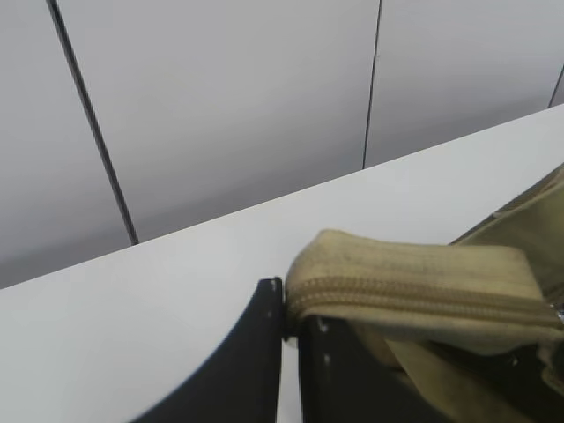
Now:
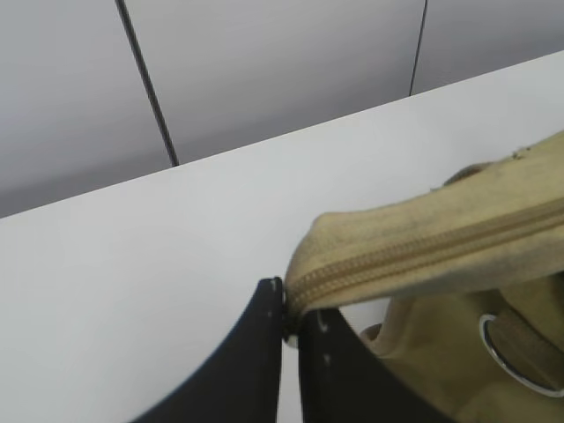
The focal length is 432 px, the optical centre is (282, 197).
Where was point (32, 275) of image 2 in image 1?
out of view
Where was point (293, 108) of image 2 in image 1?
[253, 182]
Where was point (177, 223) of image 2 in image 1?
[133, 304]
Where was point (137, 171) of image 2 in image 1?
[94, 249]
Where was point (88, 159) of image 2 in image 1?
[42, 238]
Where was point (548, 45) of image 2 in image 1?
[486, 119]
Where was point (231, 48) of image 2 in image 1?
[190, 128]
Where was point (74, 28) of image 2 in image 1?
[33, 114]
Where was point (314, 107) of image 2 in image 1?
[273, 179]
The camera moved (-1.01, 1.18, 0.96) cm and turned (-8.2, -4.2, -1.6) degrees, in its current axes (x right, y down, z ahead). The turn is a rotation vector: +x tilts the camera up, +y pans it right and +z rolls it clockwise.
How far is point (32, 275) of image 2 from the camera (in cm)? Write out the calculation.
Match in image 1: out of view, so can't triangulate
Estimated depth ≈ 38.2 cm
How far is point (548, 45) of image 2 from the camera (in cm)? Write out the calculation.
Match in image 1: (486, 119)
Lens distortion: small
Corrected for the turn = (486, 119) rotated by (8.2, 4.2, 1.6) degrees = (538, 55)
Disparity in x = 538 - 548 = -10 px
Pixels from centre = 538 - 282 = 256 px
Depth = (focal length × move right - pixels from centre × move ahead) / disparity = (432 × (-1.01) - 256 × 0.96) / (-10) = (-436.32 - 245.76) / (-10) = -682.08 / (-10) = 68.2 cm
